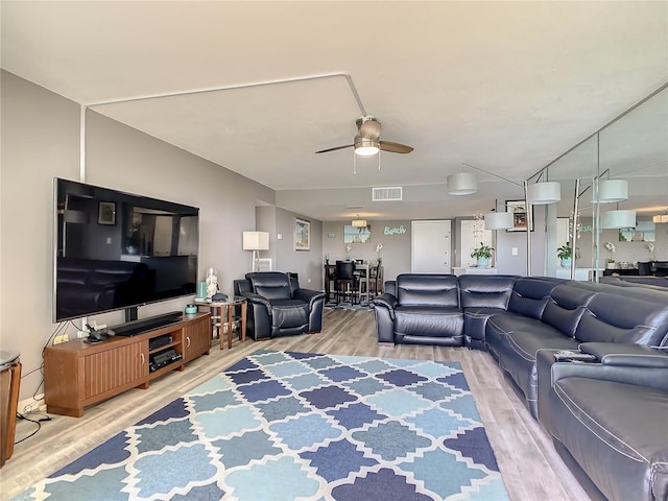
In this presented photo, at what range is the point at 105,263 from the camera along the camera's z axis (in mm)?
2789

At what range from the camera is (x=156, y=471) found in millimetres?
1816

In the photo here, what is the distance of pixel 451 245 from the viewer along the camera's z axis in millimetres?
9578

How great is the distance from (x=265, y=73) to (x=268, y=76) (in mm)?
47

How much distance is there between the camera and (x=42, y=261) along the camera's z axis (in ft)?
8.54

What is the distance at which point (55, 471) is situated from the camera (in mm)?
1835

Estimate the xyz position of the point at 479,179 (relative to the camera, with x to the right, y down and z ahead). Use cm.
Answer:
(241, -118, 577)

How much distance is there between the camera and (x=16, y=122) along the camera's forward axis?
243cm

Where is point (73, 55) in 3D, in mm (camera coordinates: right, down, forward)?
(-1635, -1222, 2189)

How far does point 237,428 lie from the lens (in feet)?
7.47

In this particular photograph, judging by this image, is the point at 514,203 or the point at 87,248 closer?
the point at 87,248

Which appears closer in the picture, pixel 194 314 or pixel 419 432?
pixel 419 432

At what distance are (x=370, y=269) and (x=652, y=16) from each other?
304 inches

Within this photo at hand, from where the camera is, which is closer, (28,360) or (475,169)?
(28,360)

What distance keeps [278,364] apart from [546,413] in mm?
2427

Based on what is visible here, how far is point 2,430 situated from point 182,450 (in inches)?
37.0

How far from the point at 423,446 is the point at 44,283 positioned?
2912 mm

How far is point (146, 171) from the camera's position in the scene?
363 cm

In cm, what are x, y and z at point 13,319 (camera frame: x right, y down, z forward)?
(-222, 48, 241)

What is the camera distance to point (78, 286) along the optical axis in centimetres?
257

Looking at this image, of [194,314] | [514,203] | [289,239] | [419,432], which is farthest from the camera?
[289,239]

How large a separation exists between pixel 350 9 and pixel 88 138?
252 centimetres

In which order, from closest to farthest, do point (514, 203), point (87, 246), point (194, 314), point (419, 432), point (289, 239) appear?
point (419, 432) → point (87, 246) → point (194, 314) → point (514, 203) → point (289, 239)
